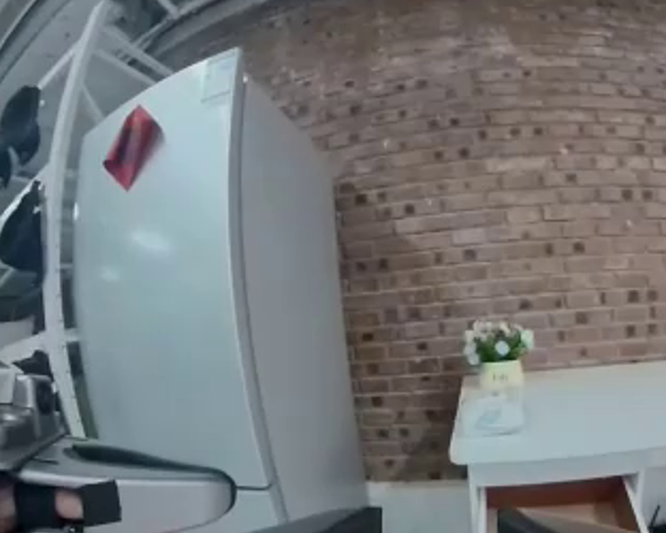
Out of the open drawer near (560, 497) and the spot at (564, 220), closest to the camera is the open drawer near (560, 497).
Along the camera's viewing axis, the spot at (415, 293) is 40.9 inches out.
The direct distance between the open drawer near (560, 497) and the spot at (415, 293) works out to 29.2 inches.
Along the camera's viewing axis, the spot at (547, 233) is 35.1 inches out.
